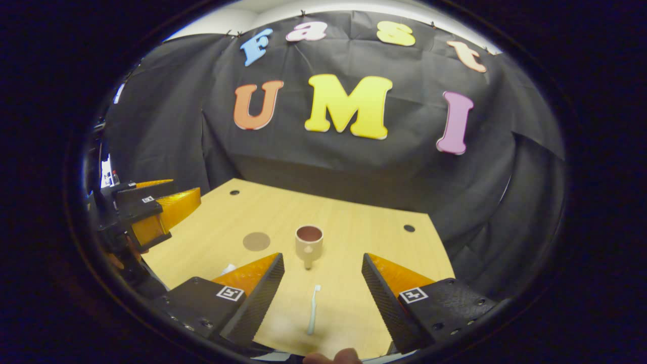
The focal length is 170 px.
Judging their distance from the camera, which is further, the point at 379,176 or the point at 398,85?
the point at 379,176

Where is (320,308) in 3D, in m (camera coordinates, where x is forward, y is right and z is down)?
(0.293, -0.008, 0.341)

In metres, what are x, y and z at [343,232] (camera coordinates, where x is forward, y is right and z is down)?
(0.606, 0.079, 0.204)

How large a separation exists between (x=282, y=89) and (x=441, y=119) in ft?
2.445

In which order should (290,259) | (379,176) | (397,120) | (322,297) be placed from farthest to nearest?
(379,176) → (397,120) → (290,259) → (322,297)

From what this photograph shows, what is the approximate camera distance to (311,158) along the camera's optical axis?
763 millimetres

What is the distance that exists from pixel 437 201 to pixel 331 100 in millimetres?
740

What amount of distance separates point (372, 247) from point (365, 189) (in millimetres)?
329

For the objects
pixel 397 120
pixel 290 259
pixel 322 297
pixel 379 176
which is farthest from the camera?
pixel 379 176

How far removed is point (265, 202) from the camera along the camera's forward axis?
0.762 m

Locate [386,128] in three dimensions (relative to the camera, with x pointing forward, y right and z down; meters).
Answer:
(0.605, 0.264, -0.272)

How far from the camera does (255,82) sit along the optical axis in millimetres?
667

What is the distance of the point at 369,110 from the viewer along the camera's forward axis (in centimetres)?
59.3

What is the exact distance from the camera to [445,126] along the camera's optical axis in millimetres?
491

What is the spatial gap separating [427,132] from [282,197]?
77.7cm

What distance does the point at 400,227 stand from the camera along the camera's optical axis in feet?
2.133

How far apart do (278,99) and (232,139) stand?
1.349ft

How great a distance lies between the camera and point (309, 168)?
0.787 meters

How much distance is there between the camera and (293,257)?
46.5cm

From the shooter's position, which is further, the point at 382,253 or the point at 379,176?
the point at 379,176

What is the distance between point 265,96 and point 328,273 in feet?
3.033

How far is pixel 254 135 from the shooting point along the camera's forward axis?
79.8 centimetres

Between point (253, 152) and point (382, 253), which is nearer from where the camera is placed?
point (382, 253)
